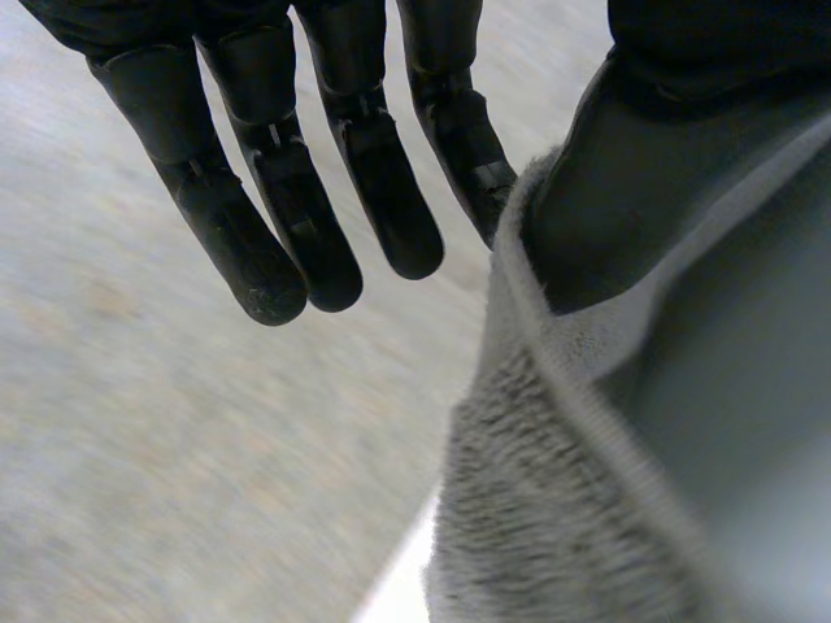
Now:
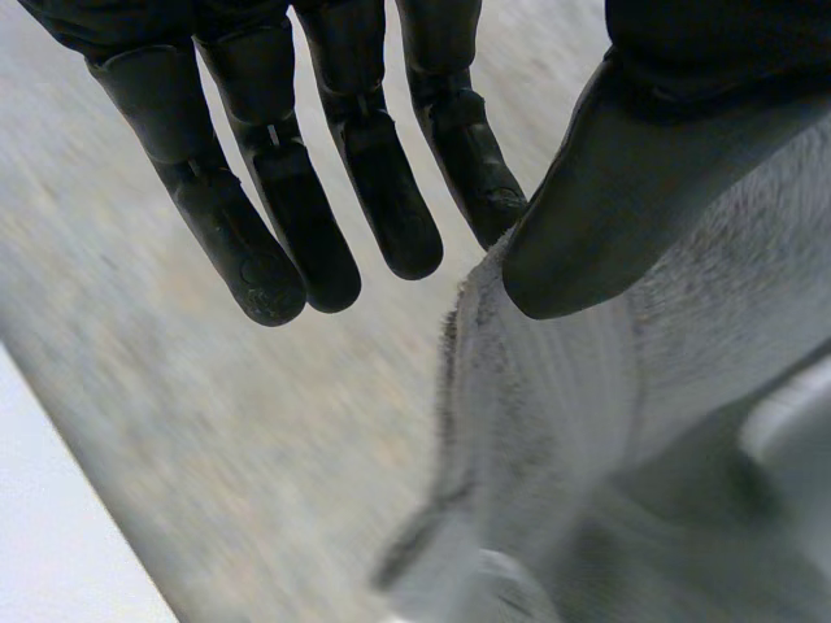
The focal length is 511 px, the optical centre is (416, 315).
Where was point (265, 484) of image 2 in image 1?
[151, 581]
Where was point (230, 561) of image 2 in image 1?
out of view
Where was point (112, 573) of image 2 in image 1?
out of view
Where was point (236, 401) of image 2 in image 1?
[91, 509]
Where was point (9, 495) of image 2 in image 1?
out of view
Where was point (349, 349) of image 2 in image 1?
[197, 413]
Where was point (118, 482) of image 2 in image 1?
out of view
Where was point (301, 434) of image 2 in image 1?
[173, 514]
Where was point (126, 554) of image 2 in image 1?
out of view
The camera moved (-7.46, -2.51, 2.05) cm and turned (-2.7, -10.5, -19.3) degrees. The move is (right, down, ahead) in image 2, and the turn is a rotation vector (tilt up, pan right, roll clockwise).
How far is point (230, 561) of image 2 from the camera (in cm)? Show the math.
Same point in image 1: out of view, so can't triangulate
Estimated depth ≈ 51.0 cm
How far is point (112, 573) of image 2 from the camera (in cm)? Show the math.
Same point in image 1: out of view, so can't triangulate
Estimated depth ≈ 48.7 cm
